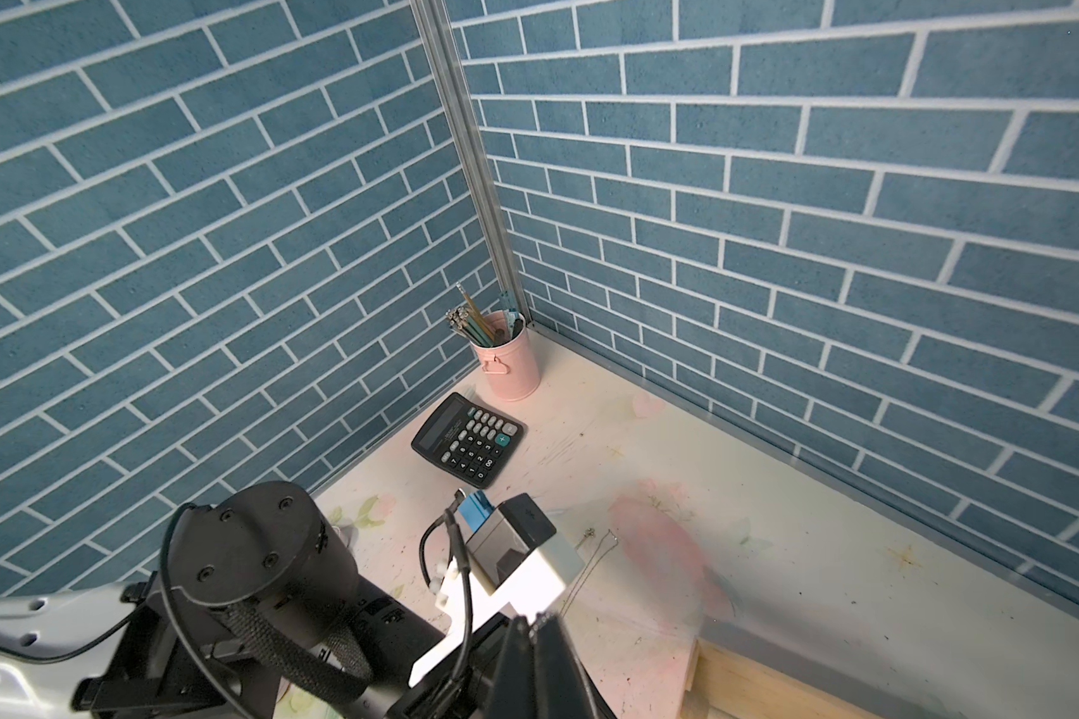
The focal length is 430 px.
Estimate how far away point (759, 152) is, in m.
0.388
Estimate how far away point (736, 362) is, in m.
0.554
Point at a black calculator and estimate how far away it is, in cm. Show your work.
Position in the image: (465, 440)
Edges: (448, 471), (484, 408)
Apparent size = √((484 − 448)² + (471 − 408)²) = 73 px
Physical size ≈ 11.4 cm
Distance from the camera = focal length × physical size ÷ apparent size = 430 × 11.4 ÷ 73 = 67.2 cm
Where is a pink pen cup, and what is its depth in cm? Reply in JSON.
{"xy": [507, 363], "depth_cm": 68.2}
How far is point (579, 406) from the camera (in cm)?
70.1
